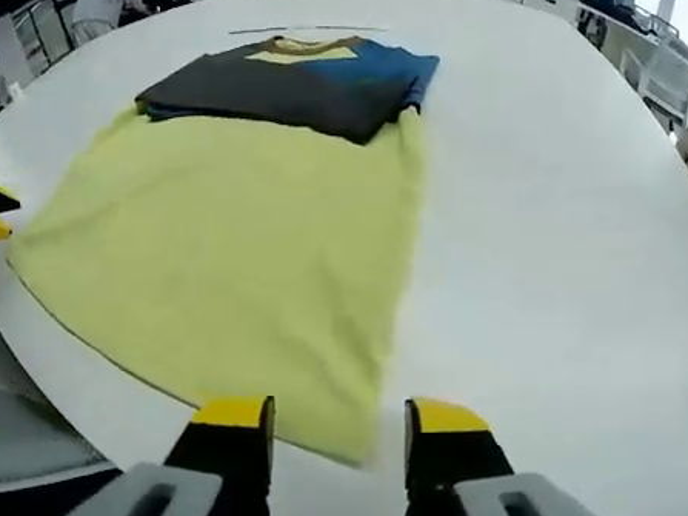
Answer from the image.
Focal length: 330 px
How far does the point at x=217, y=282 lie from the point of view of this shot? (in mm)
168
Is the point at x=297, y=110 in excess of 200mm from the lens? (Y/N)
Y
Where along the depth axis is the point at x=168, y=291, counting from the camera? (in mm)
167
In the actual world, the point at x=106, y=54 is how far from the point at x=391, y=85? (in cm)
88.8
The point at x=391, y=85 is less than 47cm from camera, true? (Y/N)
Y
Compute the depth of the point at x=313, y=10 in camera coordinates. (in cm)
50.0
